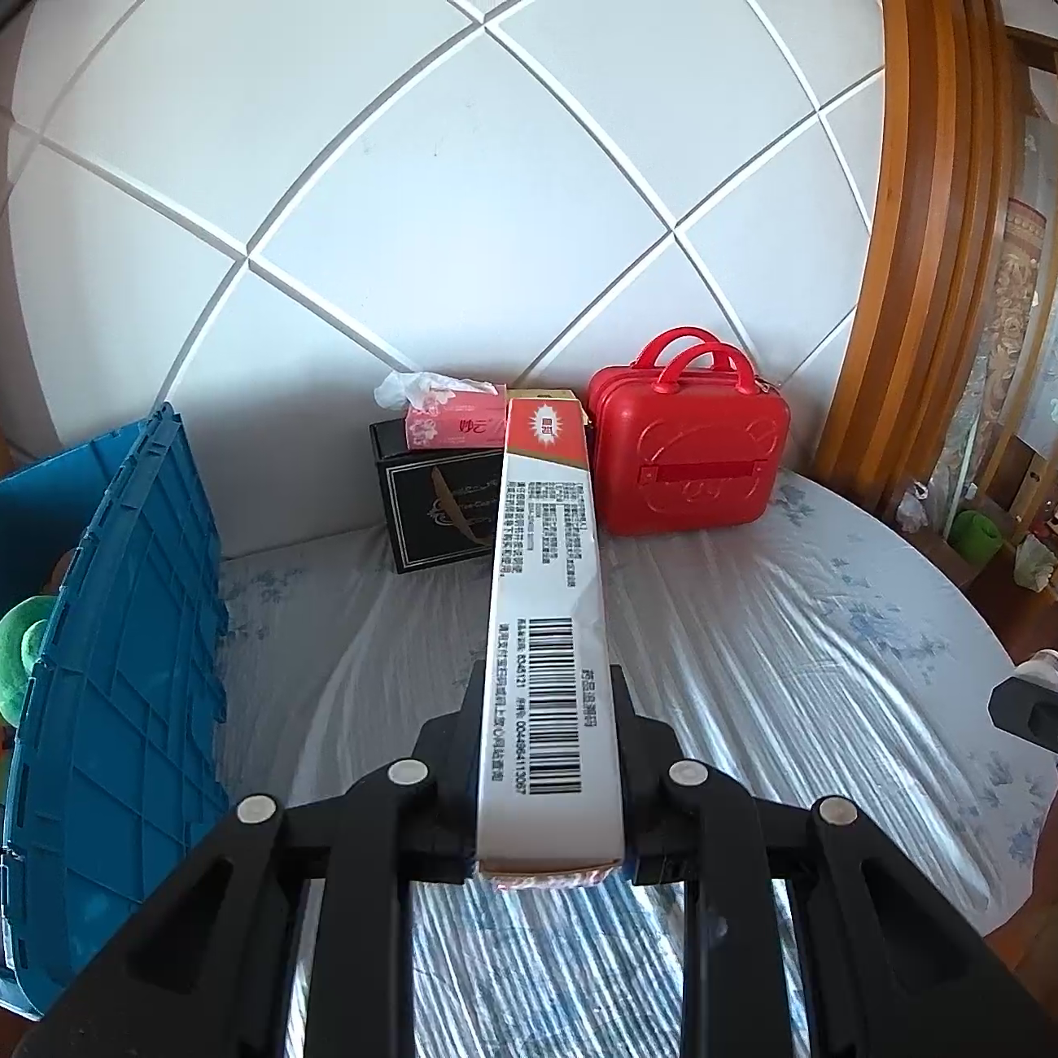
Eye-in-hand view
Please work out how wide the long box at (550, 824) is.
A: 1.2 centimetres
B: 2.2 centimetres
B
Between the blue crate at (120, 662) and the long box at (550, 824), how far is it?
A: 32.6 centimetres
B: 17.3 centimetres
A
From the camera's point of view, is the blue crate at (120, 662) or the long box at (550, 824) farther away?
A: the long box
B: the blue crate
B
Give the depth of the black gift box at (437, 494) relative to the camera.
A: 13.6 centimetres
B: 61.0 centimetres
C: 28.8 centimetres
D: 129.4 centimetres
B
